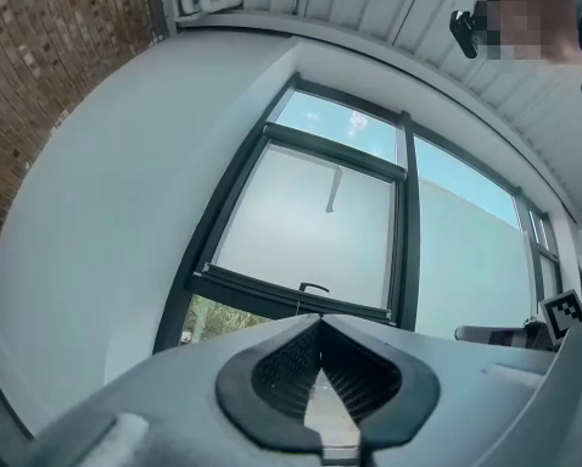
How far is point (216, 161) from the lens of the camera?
25.85 inches

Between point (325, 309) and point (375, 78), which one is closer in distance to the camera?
point (325, 309)

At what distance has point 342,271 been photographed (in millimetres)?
776

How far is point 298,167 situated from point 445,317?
1.113m

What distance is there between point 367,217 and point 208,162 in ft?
2.456

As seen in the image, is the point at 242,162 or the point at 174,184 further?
the point at 242,162

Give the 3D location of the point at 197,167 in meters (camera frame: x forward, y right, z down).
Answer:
(0.555, -0.308, -0.210)

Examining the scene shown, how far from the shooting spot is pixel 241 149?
31.78 inches

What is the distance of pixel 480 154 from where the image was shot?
3.481ft

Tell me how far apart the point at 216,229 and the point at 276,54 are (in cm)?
100.2

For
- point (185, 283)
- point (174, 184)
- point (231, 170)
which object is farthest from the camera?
point (231, 170)

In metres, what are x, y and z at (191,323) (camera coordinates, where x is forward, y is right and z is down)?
(0.674, -0.406, 0.363)

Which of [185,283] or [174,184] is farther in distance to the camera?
[185,283]

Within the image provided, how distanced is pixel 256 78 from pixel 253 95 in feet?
0.255

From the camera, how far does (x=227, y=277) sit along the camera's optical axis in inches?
26.48

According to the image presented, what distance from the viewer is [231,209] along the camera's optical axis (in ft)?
2.496

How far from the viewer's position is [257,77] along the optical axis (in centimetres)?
66.6

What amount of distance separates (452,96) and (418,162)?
65.7 centimetres

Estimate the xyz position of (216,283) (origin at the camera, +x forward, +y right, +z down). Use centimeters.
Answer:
(65.5, -27.7, 18.4)

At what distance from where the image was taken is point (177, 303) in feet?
1.964

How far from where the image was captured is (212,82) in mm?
644

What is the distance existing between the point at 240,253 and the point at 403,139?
3.995ft

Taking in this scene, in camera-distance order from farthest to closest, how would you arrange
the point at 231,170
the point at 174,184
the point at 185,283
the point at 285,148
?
the point at 285,148 > the point at 231,170 > the point at 185,283 > the point at 174,184
